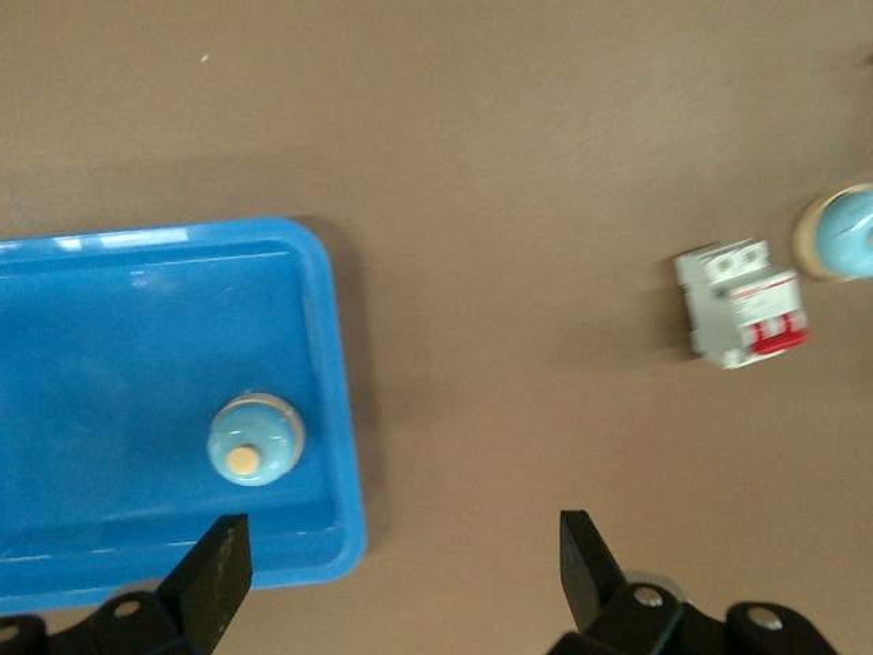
Question: Were the photo reflected across its horizontal midline, where would the breaker end up, right or left?
Answer: Right.

Question: Poking the breaker so it moves toward the image's vertical centre line: left or right side?
Answer: Right.

